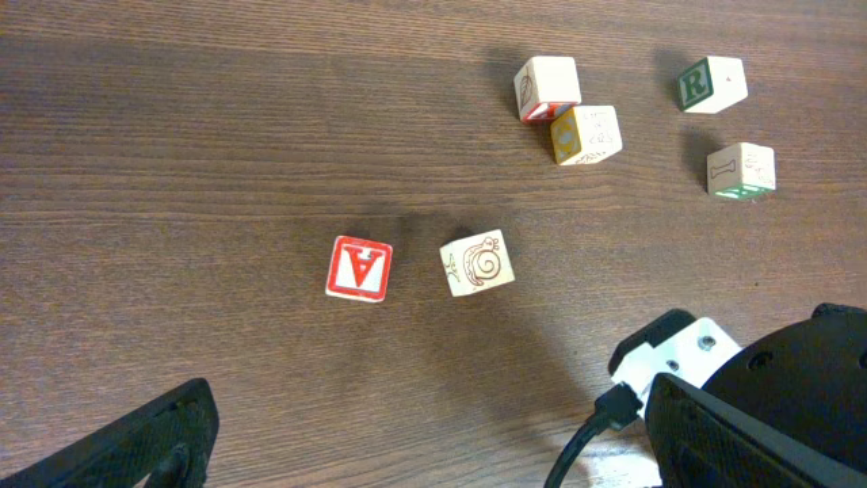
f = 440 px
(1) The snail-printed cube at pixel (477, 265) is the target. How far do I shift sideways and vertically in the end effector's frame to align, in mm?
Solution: 25 mm right and 45 mm down
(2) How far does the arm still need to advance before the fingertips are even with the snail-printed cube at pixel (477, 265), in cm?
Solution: about 14 cm
